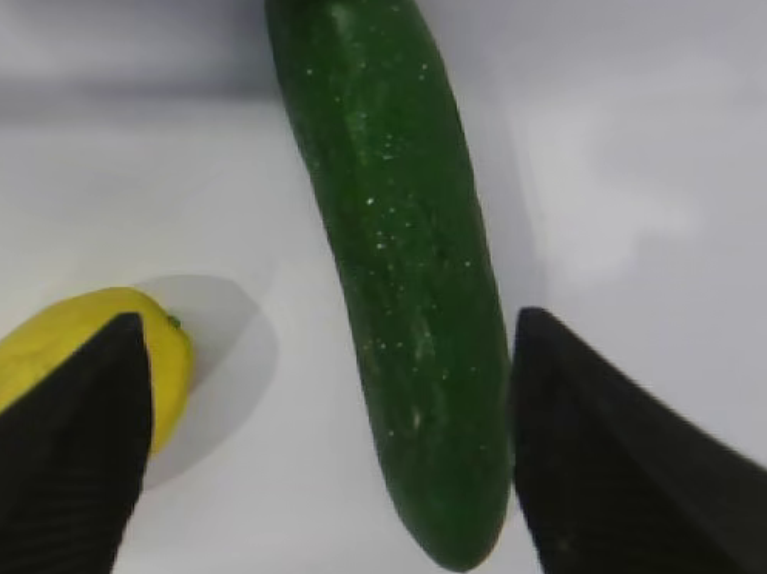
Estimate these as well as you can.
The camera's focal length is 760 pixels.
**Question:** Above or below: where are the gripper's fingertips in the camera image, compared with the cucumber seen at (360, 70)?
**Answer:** below

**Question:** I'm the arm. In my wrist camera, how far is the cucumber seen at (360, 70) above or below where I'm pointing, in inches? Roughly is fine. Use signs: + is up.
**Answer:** 1

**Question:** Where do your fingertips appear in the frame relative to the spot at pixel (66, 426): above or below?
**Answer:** above

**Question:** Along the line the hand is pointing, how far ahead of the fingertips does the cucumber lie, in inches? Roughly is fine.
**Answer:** 3

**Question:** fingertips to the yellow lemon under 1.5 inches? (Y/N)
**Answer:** N

